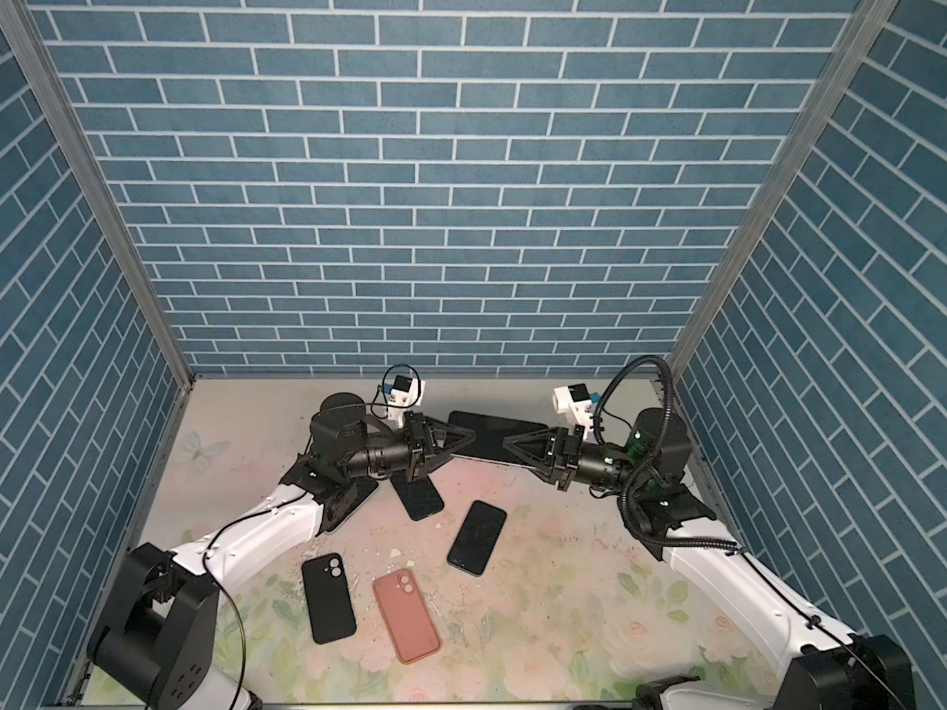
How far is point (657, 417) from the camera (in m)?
0.620
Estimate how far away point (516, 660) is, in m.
0.834
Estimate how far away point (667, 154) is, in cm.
87.2
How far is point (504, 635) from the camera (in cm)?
85.7
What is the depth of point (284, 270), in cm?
104.3
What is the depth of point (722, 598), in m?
0.523
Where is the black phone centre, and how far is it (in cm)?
(471, 550), 94.6 cm
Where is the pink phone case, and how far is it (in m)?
(410, 624), 0.863 m
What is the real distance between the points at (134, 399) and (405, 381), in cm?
64.3
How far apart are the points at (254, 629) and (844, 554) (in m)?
0.941
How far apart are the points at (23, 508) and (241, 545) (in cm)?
45.5
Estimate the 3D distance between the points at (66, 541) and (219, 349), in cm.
54.0
